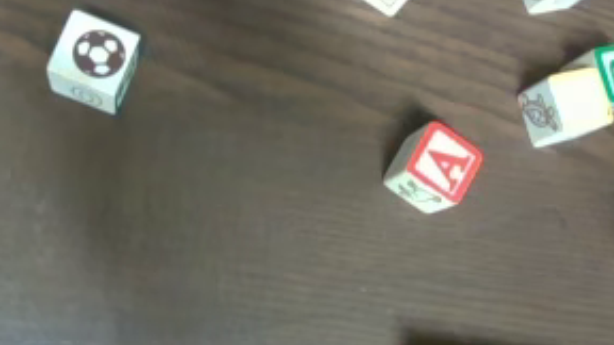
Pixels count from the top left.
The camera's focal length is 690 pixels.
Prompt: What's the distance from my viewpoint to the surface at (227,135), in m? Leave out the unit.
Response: 0.328

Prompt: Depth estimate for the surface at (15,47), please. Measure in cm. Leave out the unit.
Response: 31.1

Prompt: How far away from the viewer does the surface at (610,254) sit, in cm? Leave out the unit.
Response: 36.8

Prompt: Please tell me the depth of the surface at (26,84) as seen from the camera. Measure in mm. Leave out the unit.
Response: 308

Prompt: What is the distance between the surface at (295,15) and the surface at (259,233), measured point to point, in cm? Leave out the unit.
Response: 11.2

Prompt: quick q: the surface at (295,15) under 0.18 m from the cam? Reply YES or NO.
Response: NO.

